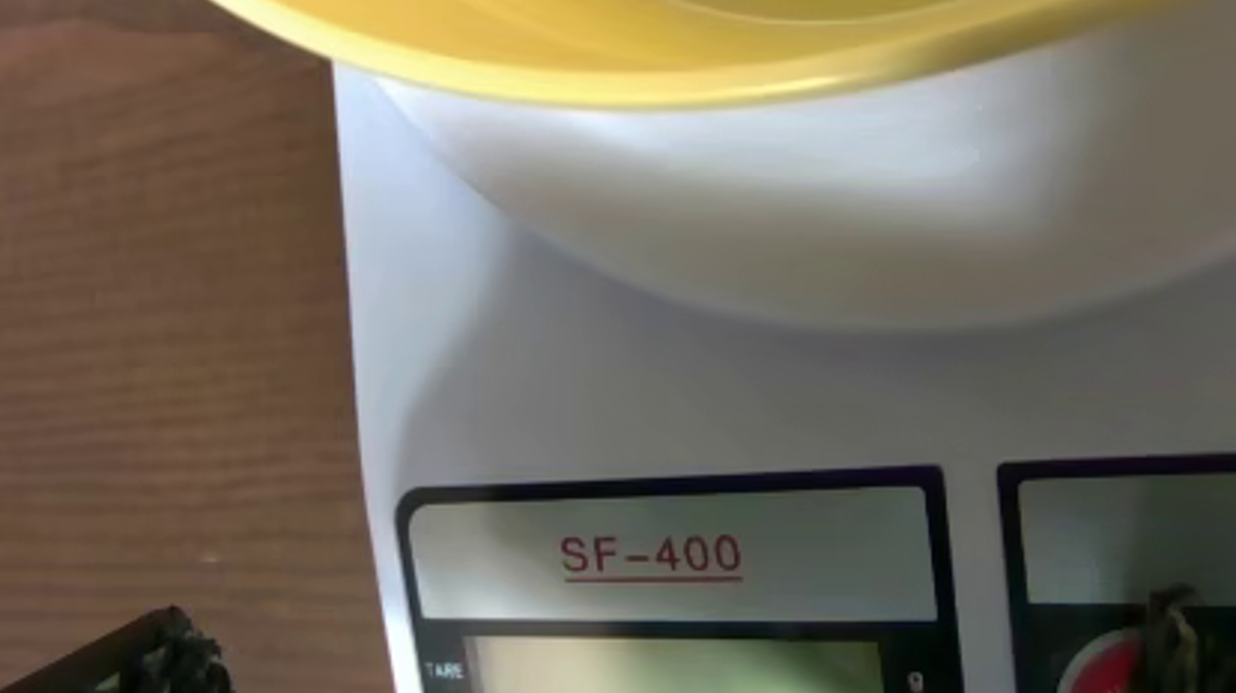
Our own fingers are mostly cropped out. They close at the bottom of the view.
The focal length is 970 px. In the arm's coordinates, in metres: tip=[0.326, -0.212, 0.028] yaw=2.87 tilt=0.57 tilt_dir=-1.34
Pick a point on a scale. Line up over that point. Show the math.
Scale: pixel (771, 554)
Spot straight below the gripper: (712, 631)
Error right in the picture: about 0.007 m
Error up in the picture: about 0.009 m
Picture right, in the arm's axes = (cos(yaw), sin(yaw)) = (cos(2.87), sin(2.87)) = (-0.963, 0.268)
Picture up, in the arm's axes = (-sin(yaw), cos(yaw)) = (-0.268, -0.963)
Move = error right * picture right + error up * picture up = 0.007 * (-0.963, 0.268) + 0.009 * (-0.268, -0.963) = (-0.009, -0.007) m
New position = tip + move = (0.326, -0.212) + (-0.009, -0.007) = (0.317, -0.219) m
Length of the move = sqrt((-0.009)^2 + (-0.007)^2) = 0.011 m
Already lined up (within 0.02 m)? 0.011 < 0.02, so yes
